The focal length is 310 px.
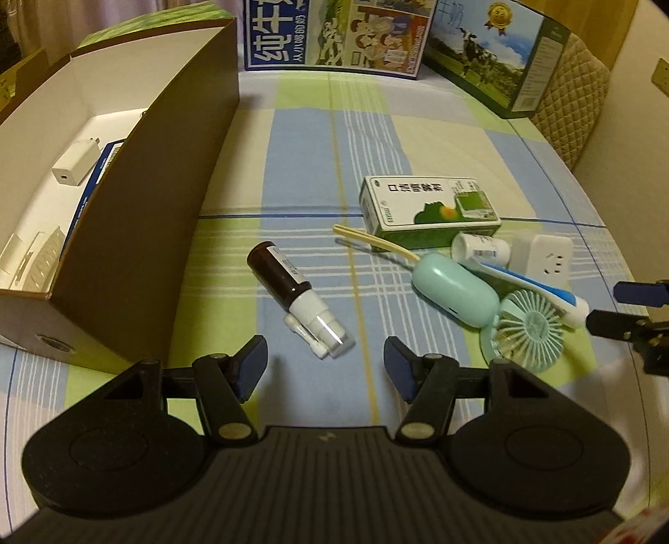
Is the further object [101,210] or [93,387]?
[93,387]

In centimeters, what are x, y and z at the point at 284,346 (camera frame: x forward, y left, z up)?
(19.6, 2.8, -5.1)

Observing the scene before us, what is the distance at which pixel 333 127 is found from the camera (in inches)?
13.05

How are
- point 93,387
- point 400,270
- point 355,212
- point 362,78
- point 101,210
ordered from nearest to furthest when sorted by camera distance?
point 101,210
point 93,387
point 400,270
point 355,212
point 362,78

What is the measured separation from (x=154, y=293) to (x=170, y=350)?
0.149 ft

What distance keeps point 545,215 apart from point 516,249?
0.130 metres

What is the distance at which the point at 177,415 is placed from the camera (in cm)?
15.8

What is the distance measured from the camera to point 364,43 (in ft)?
1.253

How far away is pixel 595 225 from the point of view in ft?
1.007

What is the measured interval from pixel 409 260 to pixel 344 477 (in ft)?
0.627

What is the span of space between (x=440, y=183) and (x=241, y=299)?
0.617 feet

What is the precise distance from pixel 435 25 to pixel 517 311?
1.731ft

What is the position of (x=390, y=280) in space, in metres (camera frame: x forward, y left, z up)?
(0.231, -0.047, -0.010)

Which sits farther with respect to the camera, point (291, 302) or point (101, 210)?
point (291, 302)

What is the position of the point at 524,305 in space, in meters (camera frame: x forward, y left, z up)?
(0.190, -0.140, -0.028)

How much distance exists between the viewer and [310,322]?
192 millimetres

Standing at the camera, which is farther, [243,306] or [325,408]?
[243,306]

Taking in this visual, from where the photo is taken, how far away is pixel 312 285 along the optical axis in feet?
0.732

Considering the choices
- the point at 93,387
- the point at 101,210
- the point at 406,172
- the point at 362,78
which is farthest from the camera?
the point at 362,78

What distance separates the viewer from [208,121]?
237 mm

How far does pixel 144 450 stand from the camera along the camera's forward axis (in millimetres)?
48

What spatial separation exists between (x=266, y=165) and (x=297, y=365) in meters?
0.192

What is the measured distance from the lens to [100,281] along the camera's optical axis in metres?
0.104
